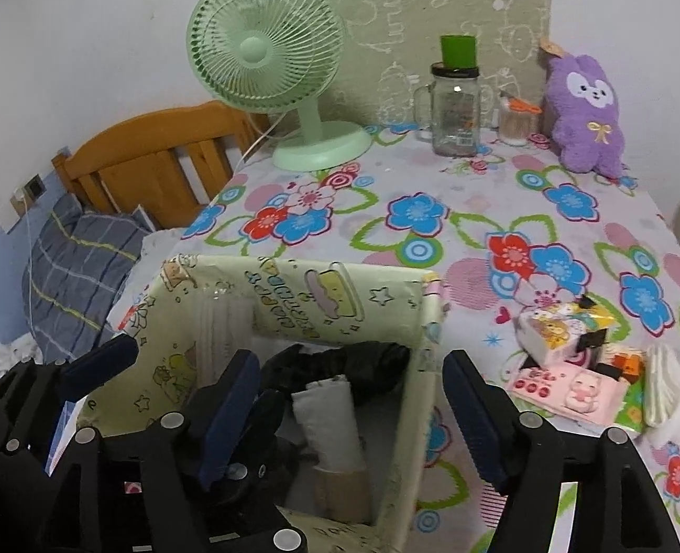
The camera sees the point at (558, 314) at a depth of 21.2 centimetres.
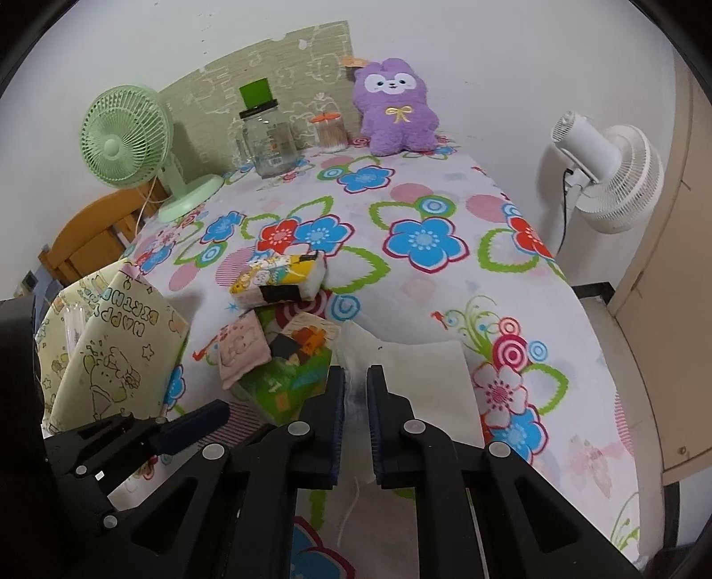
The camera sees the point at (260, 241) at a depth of 30.2 centimetres.
